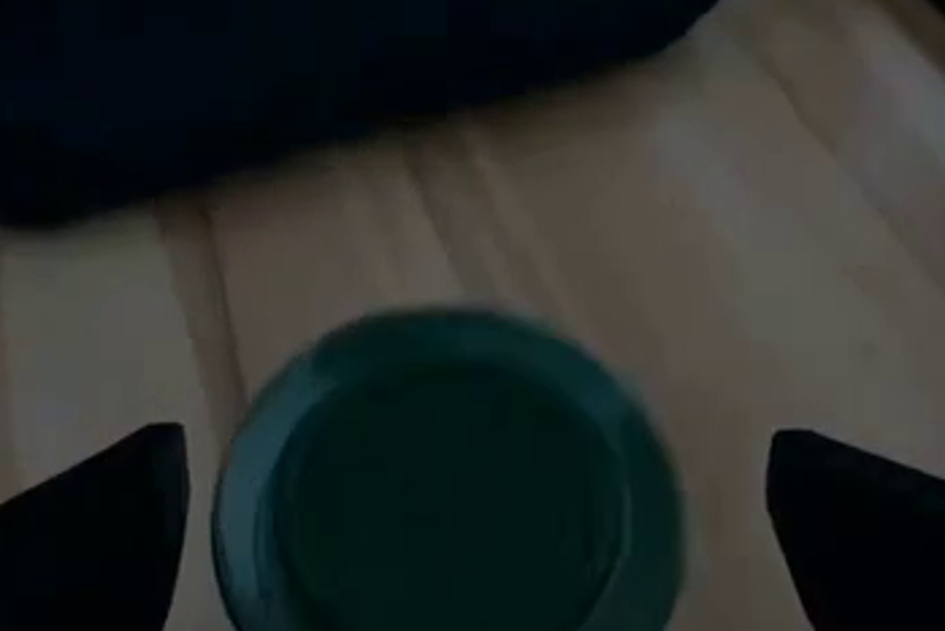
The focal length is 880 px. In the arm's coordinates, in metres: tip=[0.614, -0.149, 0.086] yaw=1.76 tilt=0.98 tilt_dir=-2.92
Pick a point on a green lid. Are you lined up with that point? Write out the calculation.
Green lid: at (445, 507)
Where the gripper would land if lowered straight down: (494, 459)
Error right in the picture ≈ -0.006 m
Error up in the picture ≈ -0.014 m
Picture right, in the arm's axes = (cos(yaw), sin(yaw)) = (cos(1.76), sin(1.76)) = (-0.188, 0.982)
Picture up, in the arm's axes = (-sin(yaw), cos(yaw)) = (-0.982, -0.188)
Move = error right * picture right + error up * picture up = -0.006 * (-0.188, 0.982) + (-0.014) * (-0.982, -0.188) = (0.015, -0.003) m
Target = tip + move = (0.614, -0.149) + (0.015, -0.003) = (0.629, -0.152) m
Distance to move = sqrt(0.015^2 + (-0.003)^2) = 0.015 m
Lined up (within 0.02 m)? 0.015 < 0.02, so yes
